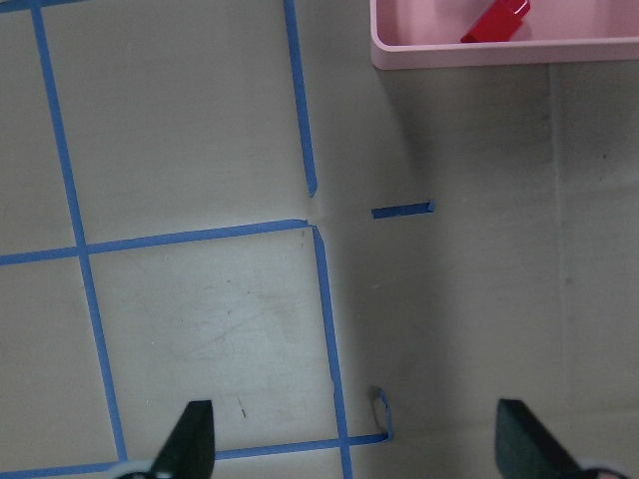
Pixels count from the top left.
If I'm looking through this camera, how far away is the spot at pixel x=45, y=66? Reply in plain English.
17.6 in or so.
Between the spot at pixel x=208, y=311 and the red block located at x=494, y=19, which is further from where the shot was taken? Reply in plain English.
I'd go with the spot at pixel x=208, y=311.
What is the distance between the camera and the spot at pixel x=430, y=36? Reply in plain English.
17.1 in, roughly.
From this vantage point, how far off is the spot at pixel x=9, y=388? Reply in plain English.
About 19.4 in from the camera.
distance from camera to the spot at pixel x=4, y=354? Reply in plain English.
That's 19.1 in.
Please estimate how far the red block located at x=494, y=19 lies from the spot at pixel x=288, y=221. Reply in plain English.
My estimate is 10.2 in.
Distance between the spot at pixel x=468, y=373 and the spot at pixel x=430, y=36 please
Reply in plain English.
Estimated: 13.3 in.
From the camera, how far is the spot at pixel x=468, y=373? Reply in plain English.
Its depth is about 18.9 in.
